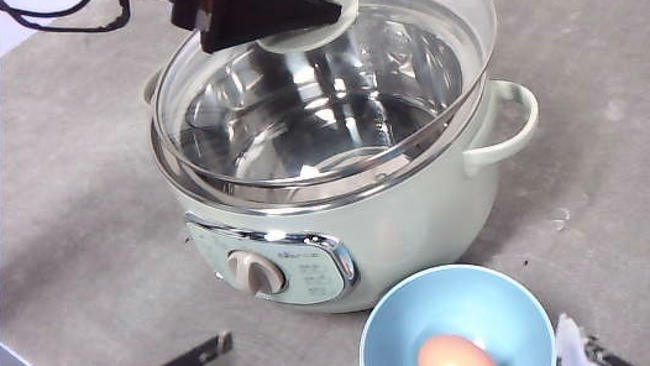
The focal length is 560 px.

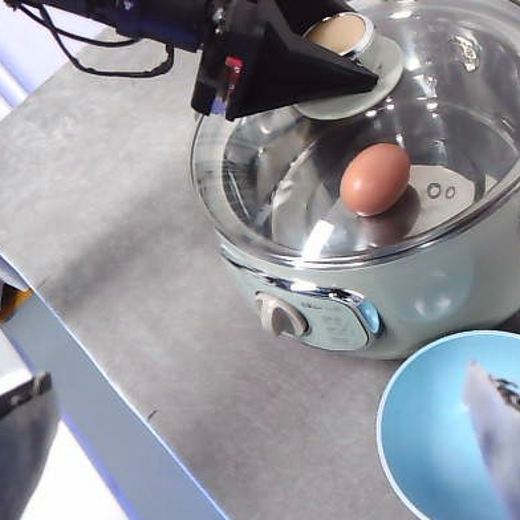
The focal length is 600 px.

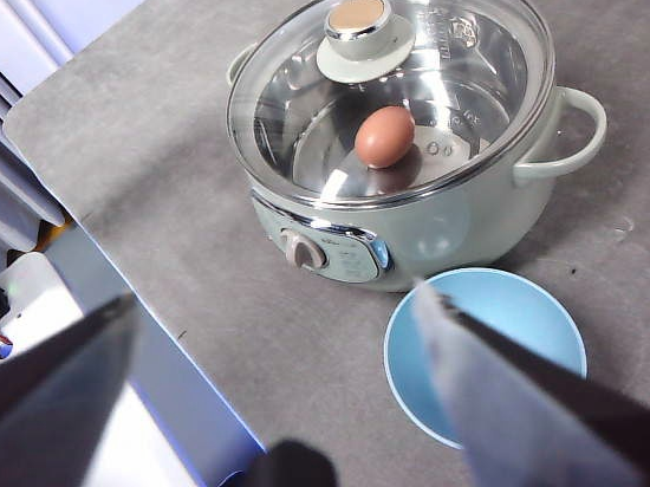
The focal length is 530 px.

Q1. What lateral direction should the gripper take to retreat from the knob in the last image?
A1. left

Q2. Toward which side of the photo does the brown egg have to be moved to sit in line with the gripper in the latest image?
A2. left

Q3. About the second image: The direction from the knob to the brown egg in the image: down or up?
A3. up

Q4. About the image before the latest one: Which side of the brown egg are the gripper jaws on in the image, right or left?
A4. left

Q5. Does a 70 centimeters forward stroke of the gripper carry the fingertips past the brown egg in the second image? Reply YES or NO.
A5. YES

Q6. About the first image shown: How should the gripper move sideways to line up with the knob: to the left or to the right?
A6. left

